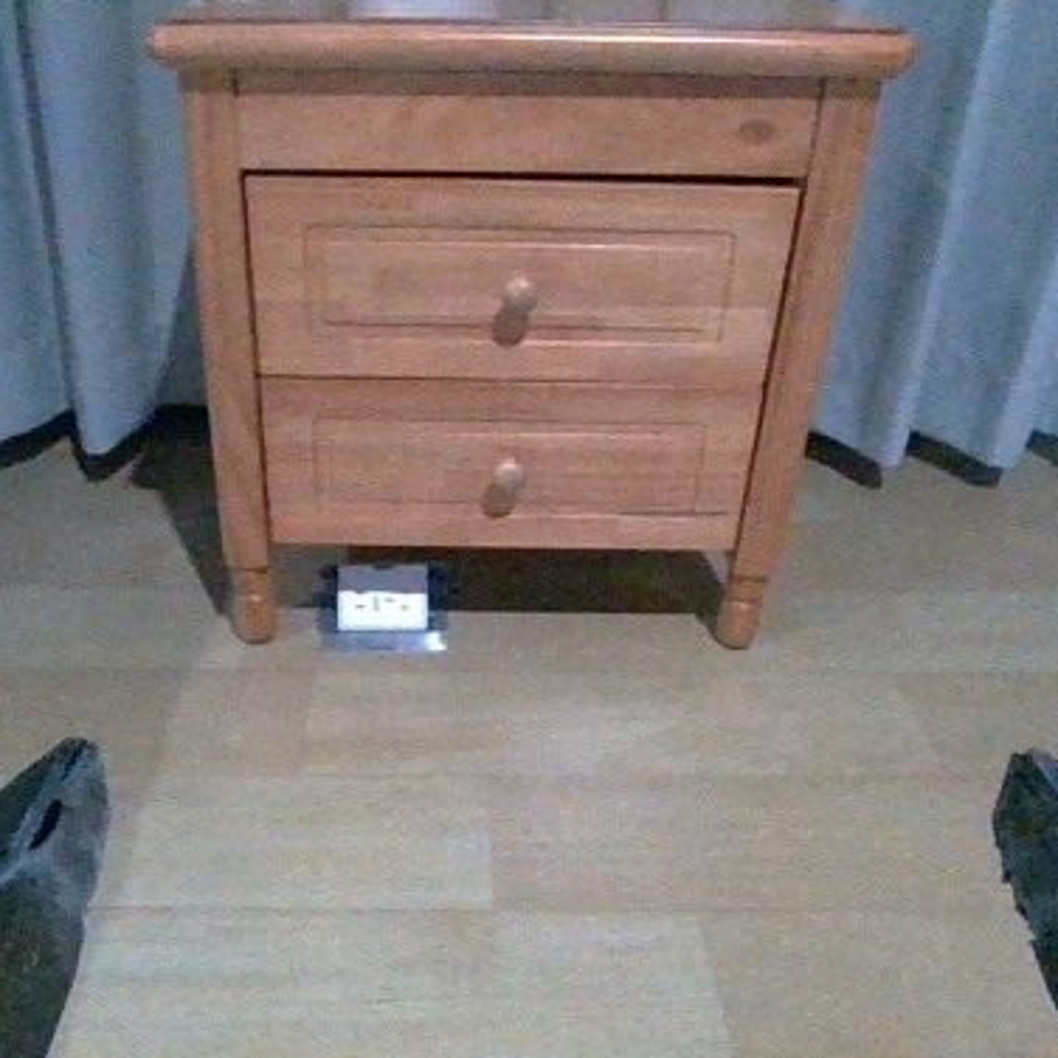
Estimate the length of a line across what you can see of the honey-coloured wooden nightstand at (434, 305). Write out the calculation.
Physical span ≈ 43.7 cm
Opposite edges: (200, 303), (831, 311)
Span in pixels = √((831 − 200)² + (311 − 303)²) = 631 px
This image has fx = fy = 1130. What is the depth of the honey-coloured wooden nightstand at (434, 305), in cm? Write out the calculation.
Depth = focal length × physical span / span in pixels = 1130 × 43.7 / 631 = 78.3 cm
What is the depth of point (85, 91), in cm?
95.0
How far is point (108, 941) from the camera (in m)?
0.702
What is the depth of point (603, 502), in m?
0.863
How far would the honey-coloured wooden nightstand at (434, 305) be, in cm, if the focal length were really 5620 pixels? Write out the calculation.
Depth = focal length × physical span / span in pixels = 5620 × 43.7 / 631 = 389.2 cm
